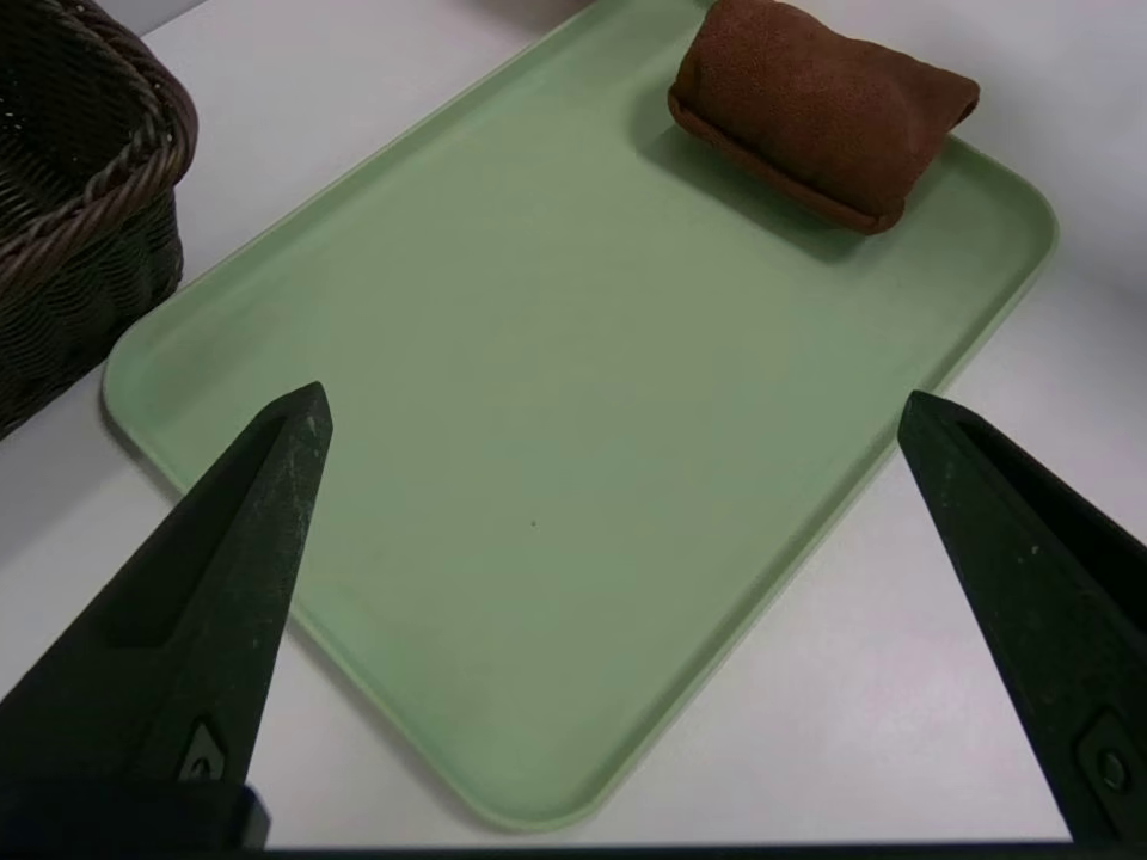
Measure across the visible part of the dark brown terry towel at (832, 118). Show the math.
Actual size ≈ 11.7 cm
Opposite edges: (688, 52), (929, 162)
Size in the image = √((929 − 688)² + (162 − 52)²) = 265 px
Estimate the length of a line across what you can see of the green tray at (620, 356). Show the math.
Actual size ≈ 27.1 cm
Opposite edges: (362, 164), (810, 548)
Size in the image = √((810 − 362)² + (548 − 164)²) = 590 px
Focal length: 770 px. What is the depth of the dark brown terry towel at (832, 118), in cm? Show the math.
Distance = focal length × actual size / size in the image = 770 × 11.7 / 265 = 34.0 cm
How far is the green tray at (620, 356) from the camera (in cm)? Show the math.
Distance = focal length × actual size / size in the image = 770 × 27.1 / 590 = 35.4 cm
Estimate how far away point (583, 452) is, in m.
0.321
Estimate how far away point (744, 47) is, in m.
0.340
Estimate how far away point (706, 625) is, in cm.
29.3
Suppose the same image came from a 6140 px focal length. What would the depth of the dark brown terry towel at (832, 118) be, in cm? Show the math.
Distance = focal length × actual size / size in the image = 6140 × 11.7 / 265 = 271.1 cm
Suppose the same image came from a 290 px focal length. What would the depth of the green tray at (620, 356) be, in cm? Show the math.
Distance = focal length × actual size / size in the image = 290 × 27.1 / 590 = 13.3 cm
